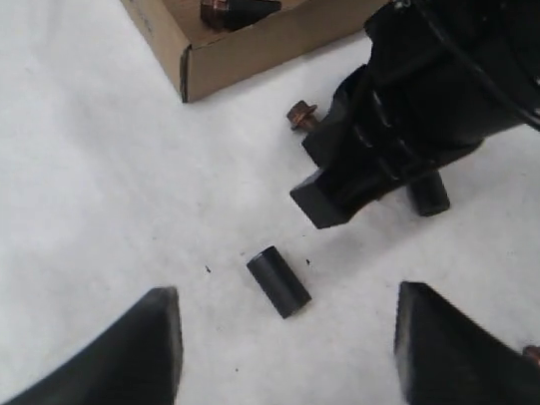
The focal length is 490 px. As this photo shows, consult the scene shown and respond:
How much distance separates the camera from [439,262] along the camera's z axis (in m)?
0.272

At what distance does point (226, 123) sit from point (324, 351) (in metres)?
0.134

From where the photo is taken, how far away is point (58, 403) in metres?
0.073

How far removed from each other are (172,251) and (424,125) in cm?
14.0

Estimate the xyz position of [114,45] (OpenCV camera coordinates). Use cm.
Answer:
(-8.9, -9.0, 28.3)

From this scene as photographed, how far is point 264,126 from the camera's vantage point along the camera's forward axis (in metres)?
0.282

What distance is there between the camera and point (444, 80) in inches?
6.29

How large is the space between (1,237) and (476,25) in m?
0.223

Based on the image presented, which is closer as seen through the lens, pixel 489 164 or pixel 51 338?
pixel 51 338

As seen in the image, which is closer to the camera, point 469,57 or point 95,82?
point 469,57

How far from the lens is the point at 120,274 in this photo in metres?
0.244

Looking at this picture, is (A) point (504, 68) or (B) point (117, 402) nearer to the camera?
(B) point (117, 402)

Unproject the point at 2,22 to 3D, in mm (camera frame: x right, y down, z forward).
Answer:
(-148, -100, 277)

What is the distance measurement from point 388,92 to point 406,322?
9.4 centimetres

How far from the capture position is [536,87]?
0.139 meters

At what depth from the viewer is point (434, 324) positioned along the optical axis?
9.4cm

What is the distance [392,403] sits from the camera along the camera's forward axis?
24.5cm
